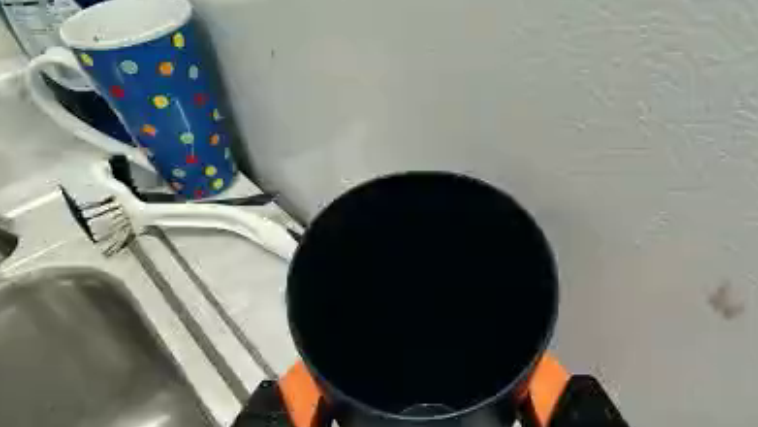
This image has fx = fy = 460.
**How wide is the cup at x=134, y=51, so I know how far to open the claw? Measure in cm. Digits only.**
12.8

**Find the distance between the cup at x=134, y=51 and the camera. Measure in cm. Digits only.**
30.3

